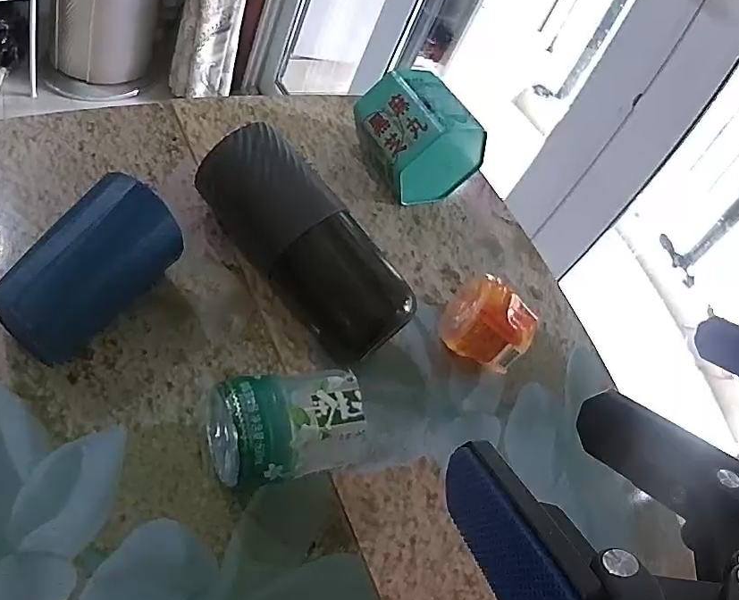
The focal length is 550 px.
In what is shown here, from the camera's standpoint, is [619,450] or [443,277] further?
[443,277]

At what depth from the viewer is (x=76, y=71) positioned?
142.1cm

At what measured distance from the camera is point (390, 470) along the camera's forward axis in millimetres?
357

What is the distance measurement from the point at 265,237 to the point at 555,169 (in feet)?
2.16

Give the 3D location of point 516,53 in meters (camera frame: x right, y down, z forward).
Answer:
(0.711, -1.066, 2.220)

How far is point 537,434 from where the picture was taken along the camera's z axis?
0.43 meters

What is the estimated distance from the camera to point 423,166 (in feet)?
1.55

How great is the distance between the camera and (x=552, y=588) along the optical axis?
7.6cm

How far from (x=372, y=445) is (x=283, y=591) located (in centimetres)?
11.5

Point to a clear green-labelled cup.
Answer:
(289, 429)

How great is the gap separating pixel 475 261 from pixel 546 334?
0.10 meters

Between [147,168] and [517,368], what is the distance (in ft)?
1.16

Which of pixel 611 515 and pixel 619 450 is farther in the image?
pixel 611 515

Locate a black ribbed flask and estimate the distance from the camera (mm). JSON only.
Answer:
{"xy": [301, 240], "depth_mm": 351}

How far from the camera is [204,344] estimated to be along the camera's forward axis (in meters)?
0.35

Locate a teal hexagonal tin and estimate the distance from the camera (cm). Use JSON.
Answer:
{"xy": [420, 136], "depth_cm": 45.4}

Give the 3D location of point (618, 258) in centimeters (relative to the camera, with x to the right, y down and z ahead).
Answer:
(109.5, -16.7, 220.3)

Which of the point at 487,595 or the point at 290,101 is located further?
the point at 290,101

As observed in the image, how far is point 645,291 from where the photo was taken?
2.16 m

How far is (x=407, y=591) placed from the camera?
0.31m

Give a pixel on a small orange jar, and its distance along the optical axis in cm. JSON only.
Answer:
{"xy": [489, 325], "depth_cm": 39.2}

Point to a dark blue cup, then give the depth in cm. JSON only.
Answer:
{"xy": [86, 280], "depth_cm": 28.0}
